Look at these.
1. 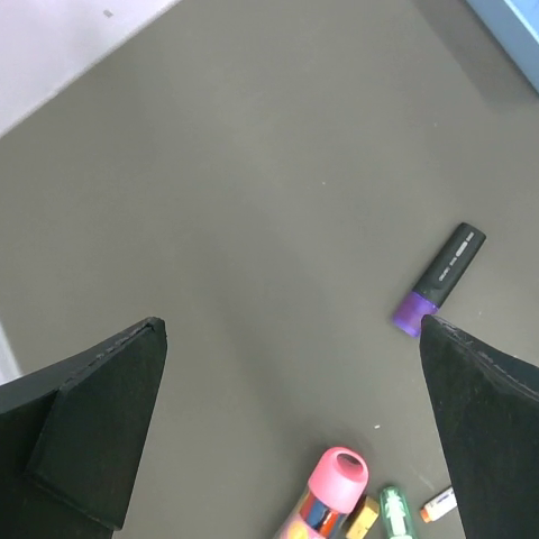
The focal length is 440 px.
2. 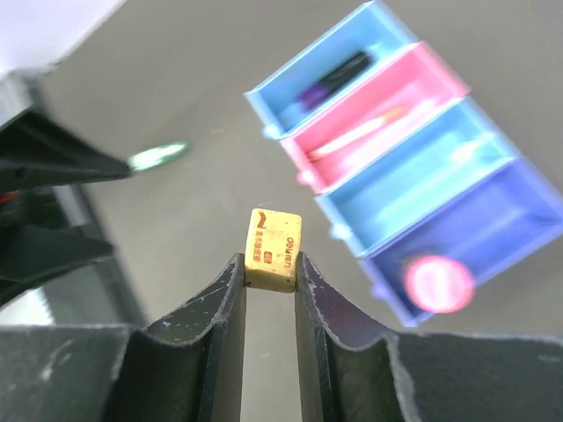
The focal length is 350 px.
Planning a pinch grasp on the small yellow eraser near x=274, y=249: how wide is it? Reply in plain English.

To fit around the small yellow eraser near x=274, y=249, the fingers should spread 2.1 centimetres.

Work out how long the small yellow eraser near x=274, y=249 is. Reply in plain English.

The true length of the small yellow eraser near x=274, y=249, not its pixel size, is 3.4 centimetres.

